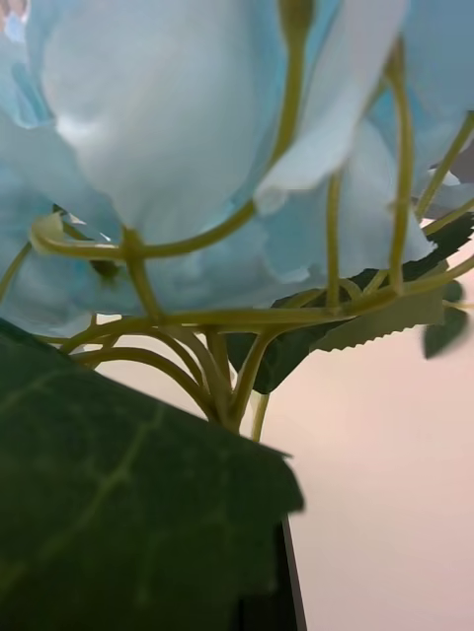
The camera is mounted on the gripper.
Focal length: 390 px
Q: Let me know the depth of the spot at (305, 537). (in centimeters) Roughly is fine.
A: ~32 cm.
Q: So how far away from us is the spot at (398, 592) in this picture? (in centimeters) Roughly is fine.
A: ~28 cm.
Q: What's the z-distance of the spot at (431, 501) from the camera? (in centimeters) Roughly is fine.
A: ~30 cm.
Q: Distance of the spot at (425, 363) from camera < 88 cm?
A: Yes.
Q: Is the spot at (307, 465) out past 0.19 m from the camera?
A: Yes.
